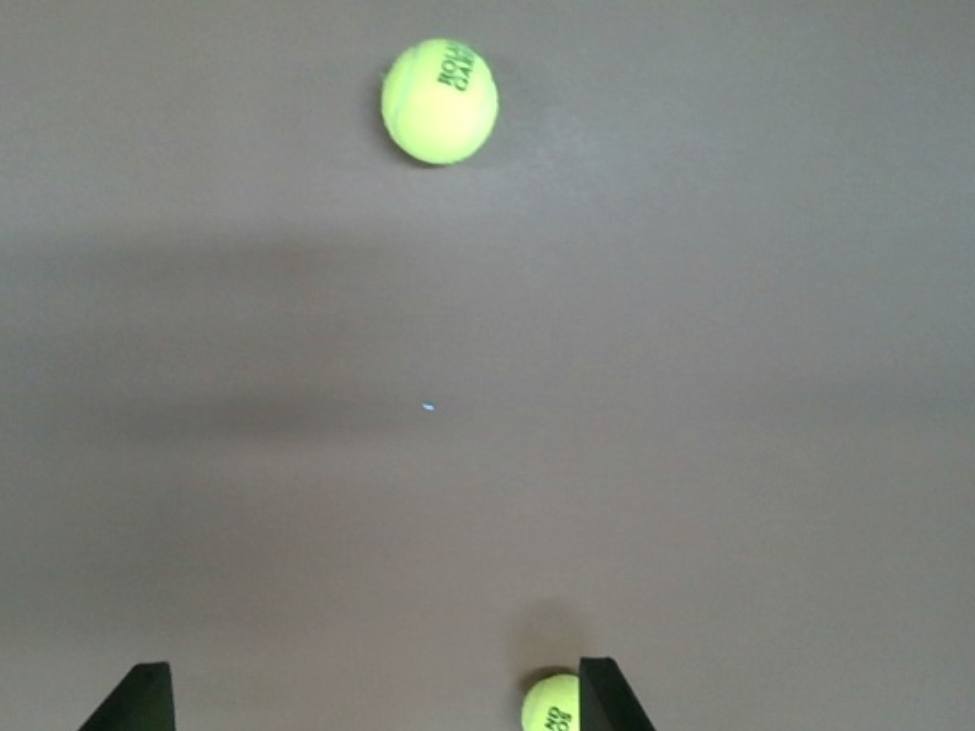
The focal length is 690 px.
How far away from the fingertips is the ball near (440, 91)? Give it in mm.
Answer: Approx. 326 mm.
